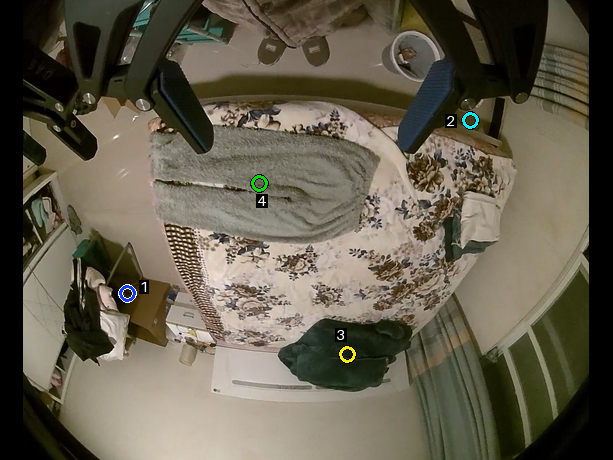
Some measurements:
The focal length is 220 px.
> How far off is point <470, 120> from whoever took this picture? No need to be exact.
95 cm
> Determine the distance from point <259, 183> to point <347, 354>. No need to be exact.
126 cm
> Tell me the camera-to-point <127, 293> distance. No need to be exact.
164 cm
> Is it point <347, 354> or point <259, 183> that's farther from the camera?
point <347, 354>
